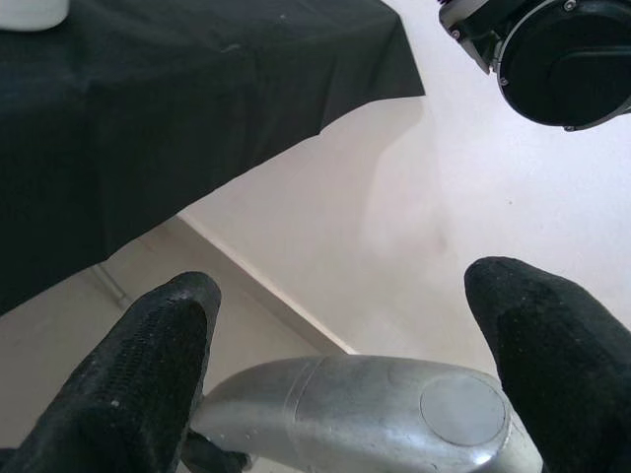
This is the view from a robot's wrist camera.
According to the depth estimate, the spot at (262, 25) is 39.0 centimeters from the camera.
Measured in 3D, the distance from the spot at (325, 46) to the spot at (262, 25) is 11.2 centimeters.
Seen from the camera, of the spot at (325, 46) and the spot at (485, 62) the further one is the spot at (325, 46).
